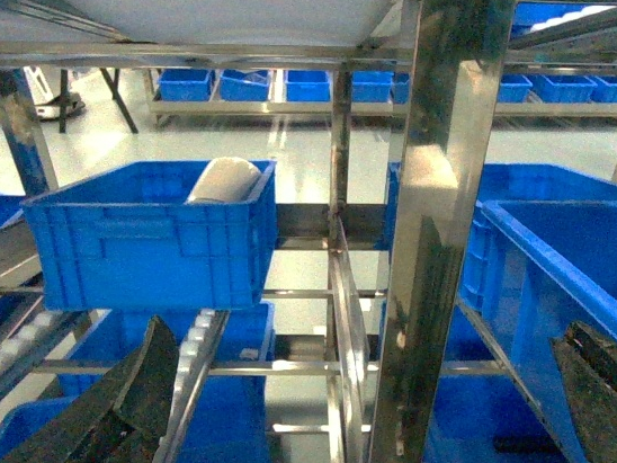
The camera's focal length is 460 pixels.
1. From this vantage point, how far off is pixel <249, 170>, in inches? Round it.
37 in
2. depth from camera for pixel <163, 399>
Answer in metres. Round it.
0.09 m
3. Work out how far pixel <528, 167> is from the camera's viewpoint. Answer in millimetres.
1031 mm
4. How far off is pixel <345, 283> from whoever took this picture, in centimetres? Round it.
75 cm
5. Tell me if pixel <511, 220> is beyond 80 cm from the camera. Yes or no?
no
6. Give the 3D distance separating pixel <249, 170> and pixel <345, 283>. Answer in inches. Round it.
13 in
